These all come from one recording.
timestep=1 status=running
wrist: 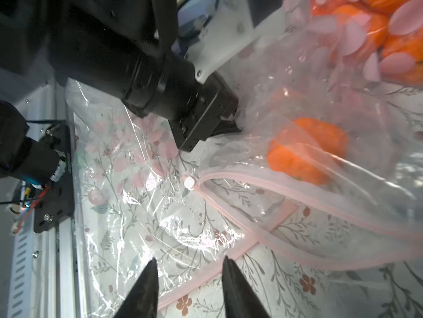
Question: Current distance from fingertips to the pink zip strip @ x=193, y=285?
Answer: Approximately 0.126 m.

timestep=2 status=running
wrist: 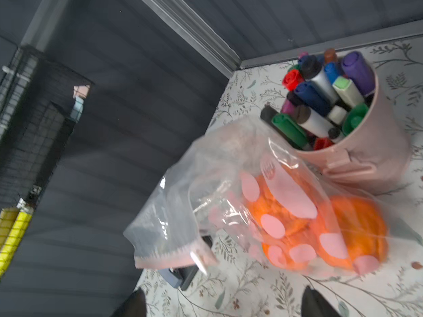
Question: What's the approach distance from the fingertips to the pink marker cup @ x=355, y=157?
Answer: Approximately 0.115 m.

